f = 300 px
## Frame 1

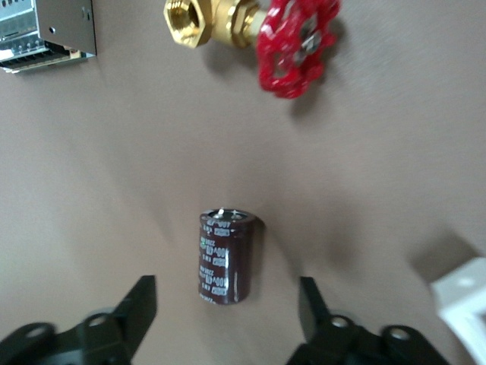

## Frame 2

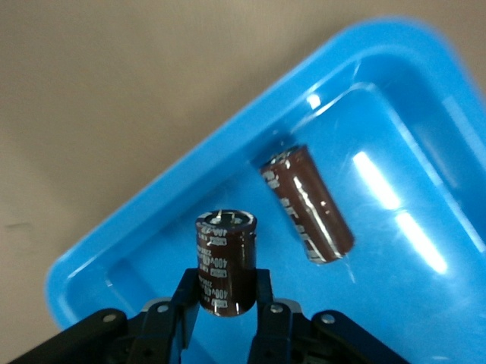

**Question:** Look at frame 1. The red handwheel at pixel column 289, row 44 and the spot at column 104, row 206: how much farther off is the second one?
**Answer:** Depth-wise, the spot at column 104, row 206 exceeds the red handwheel at pixel column 289, row 44 by 0.112 m.

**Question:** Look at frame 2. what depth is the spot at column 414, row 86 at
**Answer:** In camera coordinates, the spot at column 414, row 86 has a depth of 0.138 m.

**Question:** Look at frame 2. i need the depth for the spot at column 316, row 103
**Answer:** The z-distance from the camera to the spot at column 316, row 103 is 0.153 m.

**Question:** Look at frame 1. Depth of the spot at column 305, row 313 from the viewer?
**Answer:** The picture puts the spot at column 305, row 313 at a depth of 0.138 m.

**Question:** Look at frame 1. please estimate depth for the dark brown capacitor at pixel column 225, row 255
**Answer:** The distance between the lens and the dark brown capacitor at pixel column 225, row 255 is 0.152 m.

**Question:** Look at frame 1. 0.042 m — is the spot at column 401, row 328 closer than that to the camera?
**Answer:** no

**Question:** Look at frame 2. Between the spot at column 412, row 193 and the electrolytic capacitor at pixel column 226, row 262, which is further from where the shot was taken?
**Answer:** As for the electrolytic capacitor at pixel column 226, row 262 and the spot at column 412, row 193, the farther away is the spot at column 412, row 193.

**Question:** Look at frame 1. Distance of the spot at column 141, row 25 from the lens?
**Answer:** The spot at column 141, row 25 lies at roughly 0.185 m from the camera.

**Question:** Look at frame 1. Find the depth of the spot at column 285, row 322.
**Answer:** The spot at column 285, row 322 appears at a camera distance of 0.173 m.

